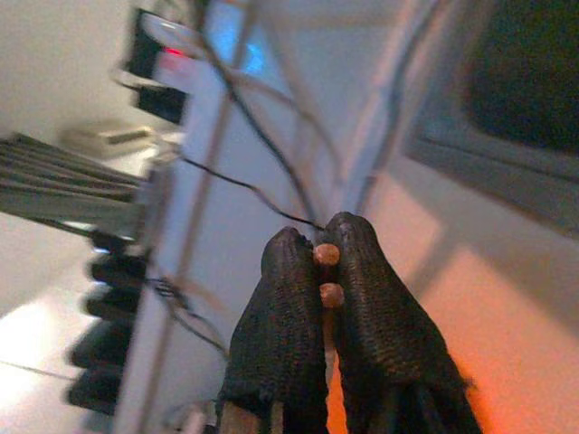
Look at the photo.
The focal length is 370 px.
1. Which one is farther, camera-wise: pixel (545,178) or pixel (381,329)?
Pixel (545,178).
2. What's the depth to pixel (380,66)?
It's about 420 mm away.
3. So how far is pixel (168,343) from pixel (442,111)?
They're about 471 mm apart.
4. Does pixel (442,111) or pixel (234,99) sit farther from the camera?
Pixel (234,99) is more distant.
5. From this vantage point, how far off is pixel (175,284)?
It's about 491 mm away.
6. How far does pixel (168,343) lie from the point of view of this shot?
The camera is 530 mm from pixel (168,343).
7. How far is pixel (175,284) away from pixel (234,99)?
That's roughly 257 mm.
